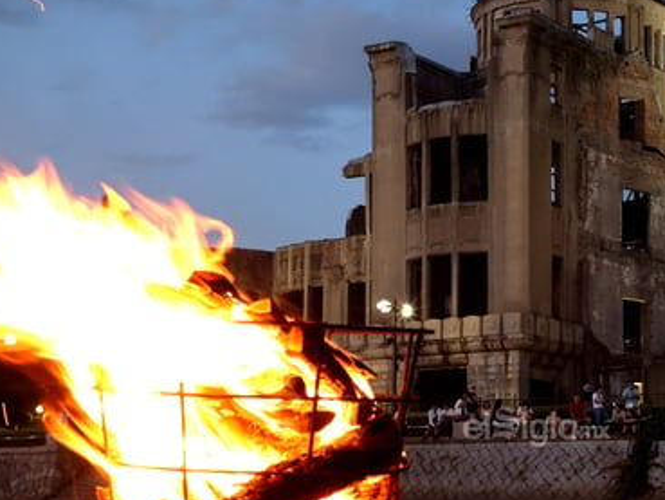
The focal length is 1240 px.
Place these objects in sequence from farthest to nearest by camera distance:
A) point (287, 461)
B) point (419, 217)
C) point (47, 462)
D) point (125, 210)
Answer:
point (419, 217) > point (47, 462) > point (125, 210) > point (287, 461)

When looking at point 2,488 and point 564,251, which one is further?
point 564,251

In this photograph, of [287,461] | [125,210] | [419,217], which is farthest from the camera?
[419,217]

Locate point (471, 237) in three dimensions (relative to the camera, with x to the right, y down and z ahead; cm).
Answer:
(584, -54, 5213)

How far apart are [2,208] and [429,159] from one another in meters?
46.3

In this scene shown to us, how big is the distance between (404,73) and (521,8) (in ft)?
30.6

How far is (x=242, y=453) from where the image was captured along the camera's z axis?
6.98m

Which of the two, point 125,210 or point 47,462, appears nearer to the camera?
point 125,210

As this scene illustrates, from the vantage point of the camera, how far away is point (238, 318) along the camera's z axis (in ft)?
23.4

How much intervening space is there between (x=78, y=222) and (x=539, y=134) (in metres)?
45.5

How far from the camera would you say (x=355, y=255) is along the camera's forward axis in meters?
58.9

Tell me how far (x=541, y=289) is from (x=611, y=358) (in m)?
4.28

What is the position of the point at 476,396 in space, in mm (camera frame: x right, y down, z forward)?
(5676, 5747, 48469)

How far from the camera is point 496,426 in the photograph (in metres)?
37.6

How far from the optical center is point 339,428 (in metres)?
7.13

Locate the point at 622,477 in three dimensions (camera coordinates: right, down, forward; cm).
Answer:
(786, 615, 3281)

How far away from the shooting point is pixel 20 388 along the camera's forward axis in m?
63.4

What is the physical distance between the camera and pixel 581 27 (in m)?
59.7

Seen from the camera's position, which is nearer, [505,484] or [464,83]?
[505,484]

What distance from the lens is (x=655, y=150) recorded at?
195ft

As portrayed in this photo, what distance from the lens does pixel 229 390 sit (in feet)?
23.4

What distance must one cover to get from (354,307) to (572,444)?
2675 cm

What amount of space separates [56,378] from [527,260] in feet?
143
